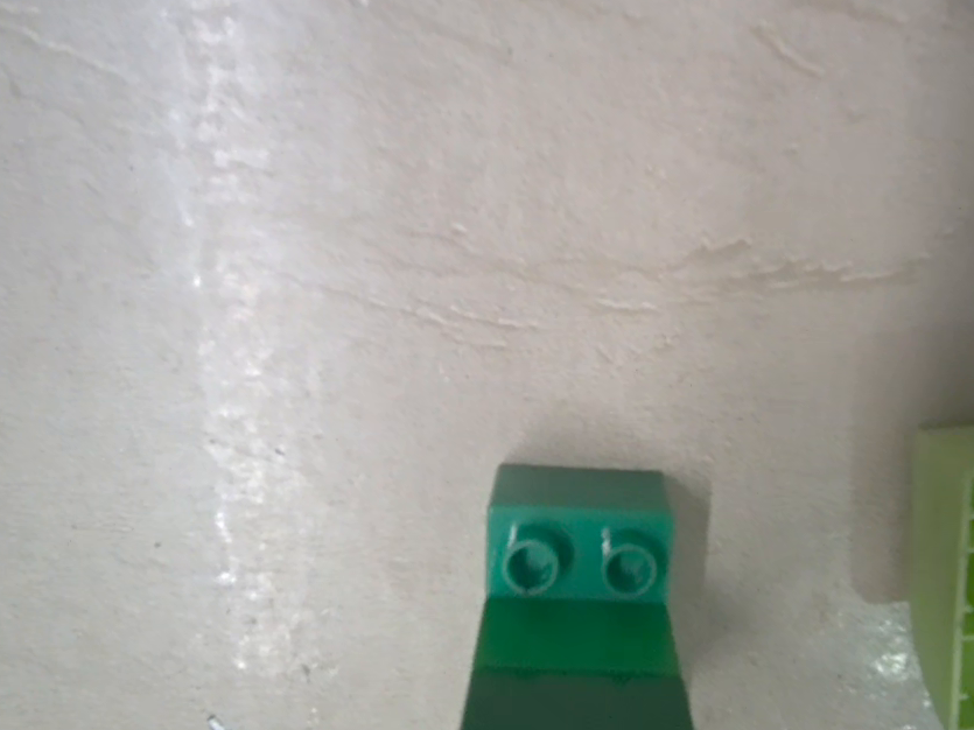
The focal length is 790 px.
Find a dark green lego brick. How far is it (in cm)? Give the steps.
Position in the image: (577, 525)
Endpoints: (487, 529), (672, 539)
Span in pixels = sqrt((672 - 487)^2 + (539 - 529)^2) = 185 px
True span ≈ 3.1 cm
Depth = focal length * true span / span in pixels = 790 * 3.1 / 185 = 13.2 cm
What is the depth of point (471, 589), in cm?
15.4
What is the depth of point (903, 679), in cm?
16.3
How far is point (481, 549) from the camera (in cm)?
15.2
